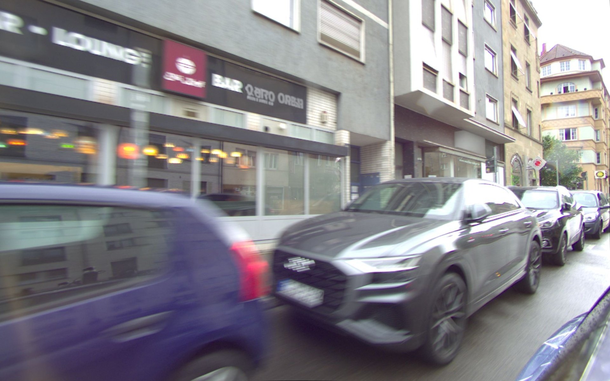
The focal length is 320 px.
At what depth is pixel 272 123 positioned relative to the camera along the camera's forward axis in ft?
25.9

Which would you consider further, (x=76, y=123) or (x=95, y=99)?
(x=95, y=99)

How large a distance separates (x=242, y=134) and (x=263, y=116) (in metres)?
1.18

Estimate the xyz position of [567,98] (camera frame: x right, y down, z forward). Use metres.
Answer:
(37.38, -11.89, 44.26)

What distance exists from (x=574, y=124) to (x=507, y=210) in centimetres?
5457

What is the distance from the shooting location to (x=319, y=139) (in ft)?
29.4

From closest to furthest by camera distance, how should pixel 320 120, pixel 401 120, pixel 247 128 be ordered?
pixel 247 128 → pixel 320 120 → pixel 401 120

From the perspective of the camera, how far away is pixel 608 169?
42.4 meters

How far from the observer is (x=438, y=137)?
1372cm

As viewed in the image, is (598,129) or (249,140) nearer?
(249,140)

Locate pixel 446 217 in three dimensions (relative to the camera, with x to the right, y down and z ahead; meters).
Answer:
(1.51, 0.31, 3.29)

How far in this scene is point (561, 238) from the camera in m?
6.25

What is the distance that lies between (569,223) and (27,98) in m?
9.86

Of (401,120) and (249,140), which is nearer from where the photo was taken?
(249,140)

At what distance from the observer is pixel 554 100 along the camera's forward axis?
148 ft

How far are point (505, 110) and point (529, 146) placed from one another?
16.8ft

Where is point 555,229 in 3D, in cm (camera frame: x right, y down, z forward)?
(519, 84, 643)

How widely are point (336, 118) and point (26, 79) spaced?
23.0ft

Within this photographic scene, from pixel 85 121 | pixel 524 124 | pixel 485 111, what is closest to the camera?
pixel 85 121

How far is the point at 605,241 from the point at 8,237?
13.6 metres

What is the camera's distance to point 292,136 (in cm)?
838

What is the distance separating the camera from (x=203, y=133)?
642 cm

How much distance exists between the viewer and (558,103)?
45366 millimetres
